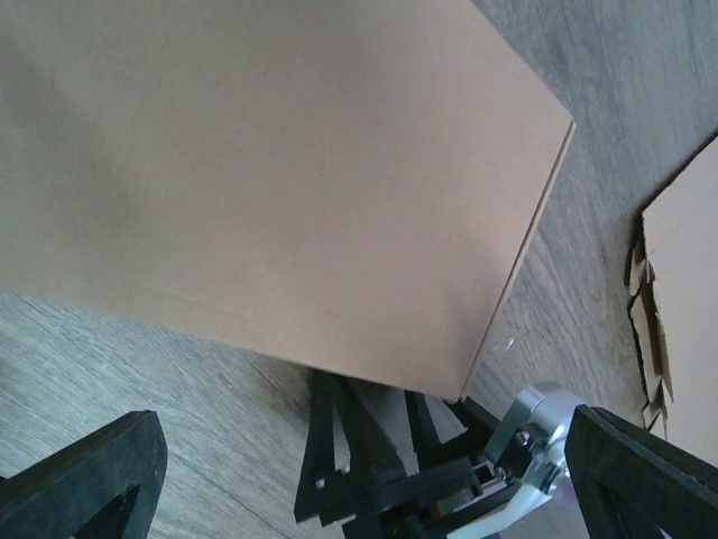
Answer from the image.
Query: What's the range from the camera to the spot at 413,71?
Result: The estimated depth of the spot at 413,71 from the camera is 19.1 centimeters.
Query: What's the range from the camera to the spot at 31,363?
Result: The estimated depth of the spot at 31,363 from the camera is 19.1 centimeters.
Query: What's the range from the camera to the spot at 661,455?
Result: The estimated depth of the spot at 661,455 from the camera is 6.8 centimeters.
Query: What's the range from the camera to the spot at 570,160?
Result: The estimated depth of the spot at 570,160 from the camera is 36.4 centimeters.
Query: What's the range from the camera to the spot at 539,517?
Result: The estimated depth of the spot at 539,517 from the camera is 46.5 centimeters.
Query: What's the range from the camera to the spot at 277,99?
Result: The estimated depth of the spot at 277,99 from the camera is 16.0 centimeters.
